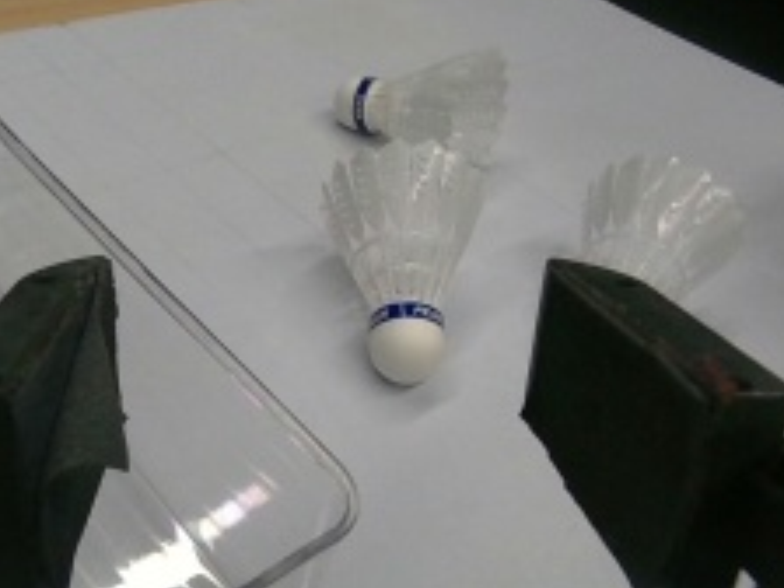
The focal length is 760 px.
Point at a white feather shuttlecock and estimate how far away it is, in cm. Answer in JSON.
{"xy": [666, 218], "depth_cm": 28.0}
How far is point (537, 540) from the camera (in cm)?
22.7
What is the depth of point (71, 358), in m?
0.09
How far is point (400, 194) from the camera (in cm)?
26.0
